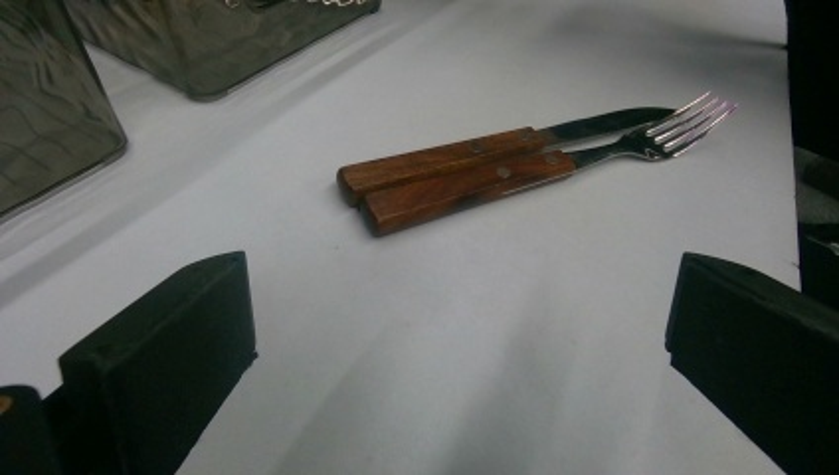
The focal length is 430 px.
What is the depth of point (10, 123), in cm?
13.5
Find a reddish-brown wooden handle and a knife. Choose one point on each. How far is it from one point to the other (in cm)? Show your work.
Reddish-brown wooden handle: at (400, 206), depth ≈ 16.1 cm
Knife: at (374, 175), depth ≈ 16.9 cm
Offset in the image plane ≈ 1.7 cm
Depth offset = 16.9 − 16.1 = 0.8 cm
Total distance = √(offset in the image plane² + depth offset²) = √(1.7² + 0.8²) = 1.9 cm
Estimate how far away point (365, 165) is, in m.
0.171
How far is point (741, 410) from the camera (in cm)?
6.9
